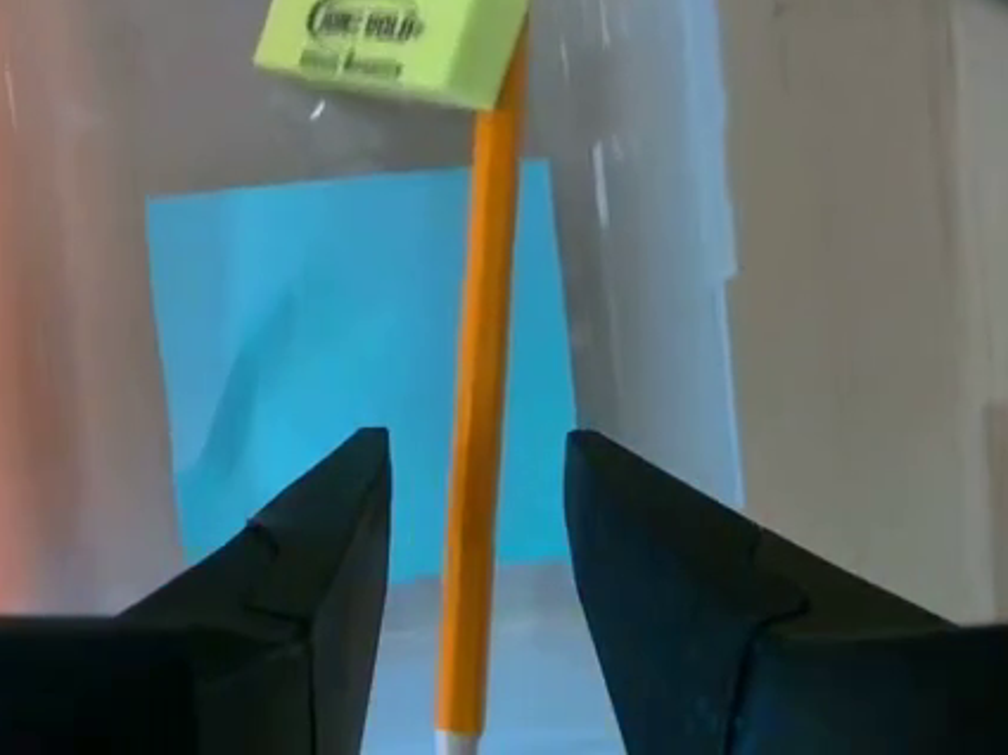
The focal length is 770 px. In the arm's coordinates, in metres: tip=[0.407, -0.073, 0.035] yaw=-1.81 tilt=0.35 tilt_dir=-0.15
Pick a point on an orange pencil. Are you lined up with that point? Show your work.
Orange pencil: pixel (485, 352)
Where the gripper would land: (491, 468)
Gap right in the image: about -0.001 m
Gap up in the image: about 0.017 m
Image right, in the arm's axes = (cos(yaw), sin(yaw)) = (cos(-1.81), sin(-1.81)) = (-0.237, -0.972)
Image up, in the arm's axes = (-sin(yaw), cos(yaw)) = (0.972, -0.237)
Move = gap right * image right + gap up * image up = -0.001 * (-0.237, -0.972) + 0.017 * (0.972, -0.237) = (0.017, -0.003) m
Goal = tip + move = (0.407, -0.073) + (0.017, -0.003) = (0.424, -0.076) m
Length of the move = sqrt(0.017^2 + (-0.003)^2) = 0.017 m
Lined up (within 0.02 m)? 0.017 < 0.02, so yes
